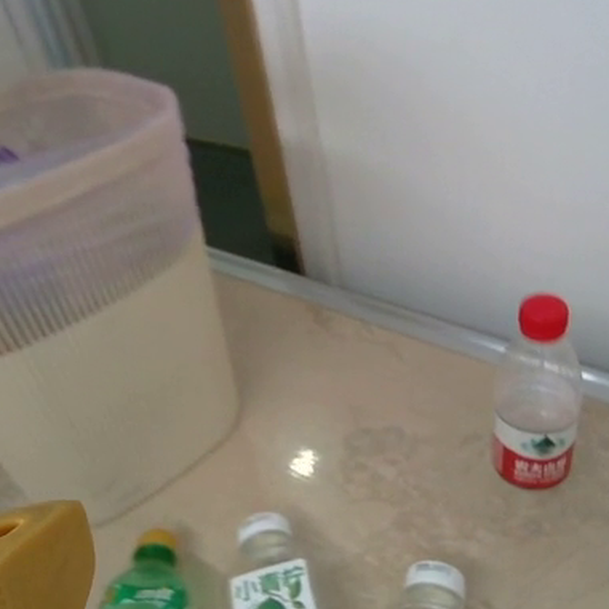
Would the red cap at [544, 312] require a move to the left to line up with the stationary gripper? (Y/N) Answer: Y
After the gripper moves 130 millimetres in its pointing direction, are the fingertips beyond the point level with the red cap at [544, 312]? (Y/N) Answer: N
